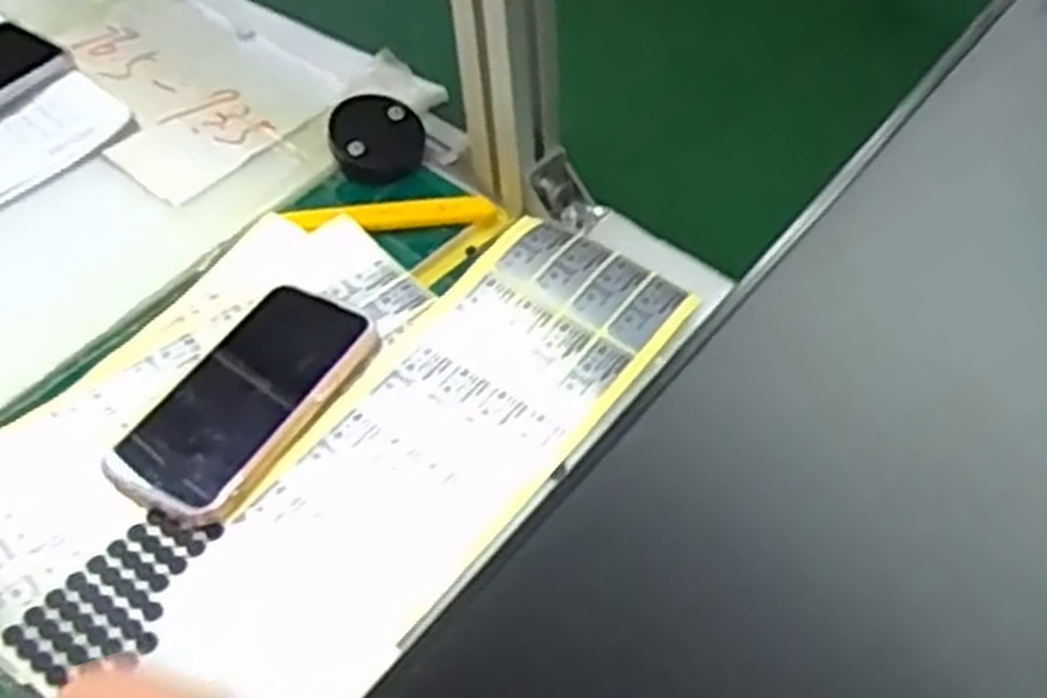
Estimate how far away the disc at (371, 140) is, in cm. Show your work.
Edge pixels: (328, 140), (426, 140)
Real size ≈ 6.3 cm
Size in pixels = 426 - 328 = 98 px
Focal length ≈ 1030 px
Distance = focal length · real size / size in pixels = 1030 · 6.3 / 98 = 66.2 cm
